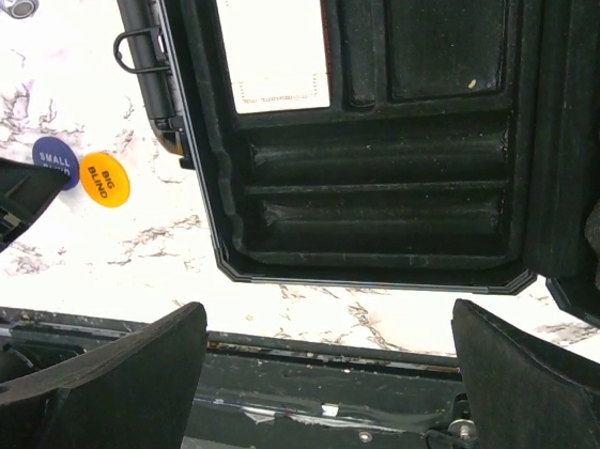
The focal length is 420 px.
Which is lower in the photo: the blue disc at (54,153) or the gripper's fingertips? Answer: The gripper's fingertips.
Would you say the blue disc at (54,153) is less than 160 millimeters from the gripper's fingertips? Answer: No.
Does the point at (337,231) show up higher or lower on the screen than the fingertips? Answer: Higher.
